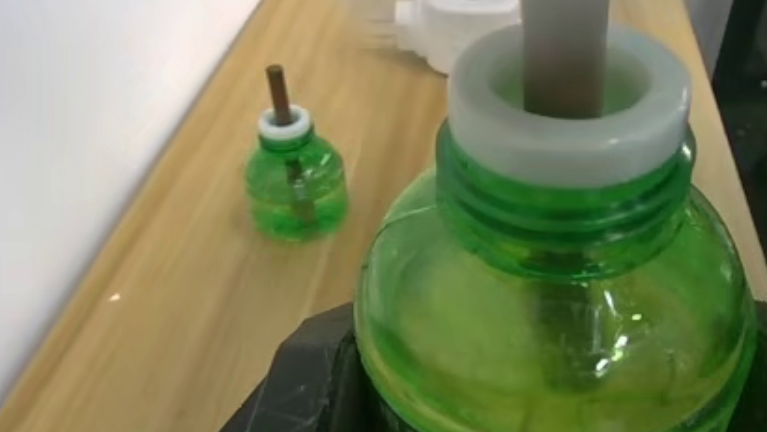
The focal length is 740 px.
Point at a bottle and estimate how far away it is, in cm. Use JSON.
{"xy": [558, 309], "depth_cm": 6.9}
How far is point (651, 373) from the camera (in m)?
0.070
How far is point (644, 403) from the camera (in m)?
0.070
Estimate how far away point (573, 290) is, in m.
0.068
